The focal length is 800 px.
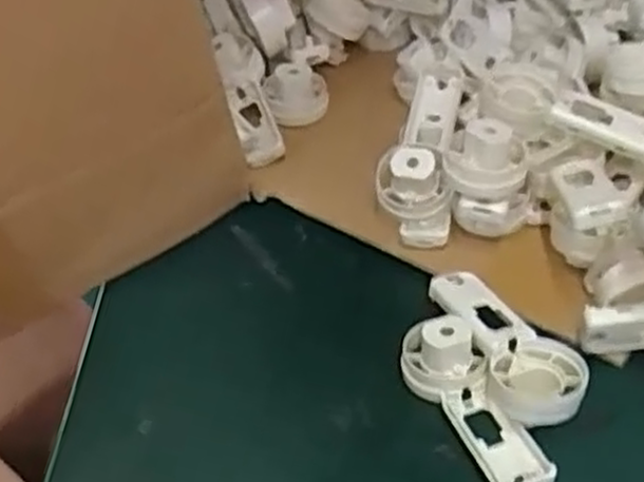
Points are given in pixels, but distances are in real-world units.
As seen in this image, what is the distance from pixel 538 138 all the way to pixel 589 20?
0.390 ft

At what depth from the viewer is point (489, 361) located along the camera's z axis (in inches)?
13.18

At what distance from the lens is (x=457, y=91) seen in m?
0.456

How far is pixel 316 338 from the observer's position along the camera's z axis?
0.380 m

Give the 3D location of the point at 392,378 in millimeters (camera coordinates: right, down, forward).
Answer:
(32, 63, 355)

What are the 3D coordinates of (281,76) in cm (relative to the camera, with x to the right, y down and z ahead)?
(-2.3, -9.6, 49.4)

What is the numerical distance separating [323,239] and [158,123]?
10.5 cm

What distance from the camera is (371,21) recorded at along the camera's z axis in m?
0.542

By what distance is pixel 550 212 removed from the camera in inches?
15.77

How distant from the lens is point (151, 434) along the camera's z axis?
1.152 ft

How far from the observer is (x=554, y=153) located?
0.411 metres

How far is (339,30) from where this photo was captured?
50.8 centimetres

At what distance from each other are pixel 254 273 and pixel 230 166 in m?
0.061

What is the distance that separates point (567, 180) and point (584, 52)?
5.09 inches

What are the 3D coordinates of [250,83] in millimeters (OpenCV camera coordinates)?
(-42, -92, 497)

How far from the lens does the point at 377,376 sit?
0.356 m

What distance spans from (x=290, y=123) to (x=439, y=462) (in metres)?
0.243
